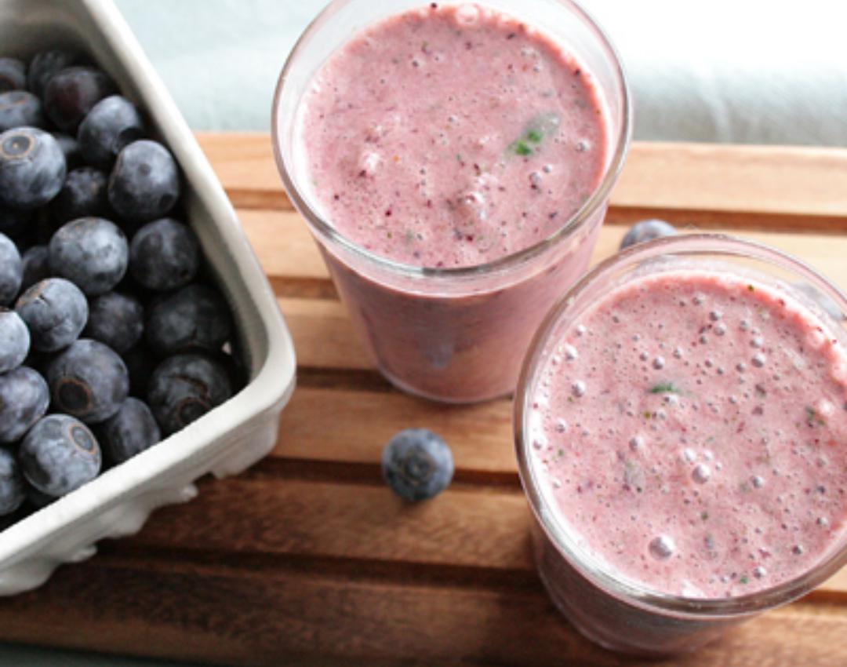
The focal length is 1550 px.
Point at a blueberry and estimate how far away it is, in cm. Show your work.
Pixel: (189, 321)
Endpoints: (145, 330), (229, 311)
Span in pixels = √((229 − 145)² + (330 − 311)²) = 86 px
Real span ≈ 1.7 cm
Depth = focal length × real span / span in pixels = 1550 × 1.7 / 86 = 30.6 cm
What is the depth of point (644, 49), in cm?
39.8
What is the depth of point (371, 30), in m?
0.31
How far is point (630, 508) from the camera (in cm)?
27.9
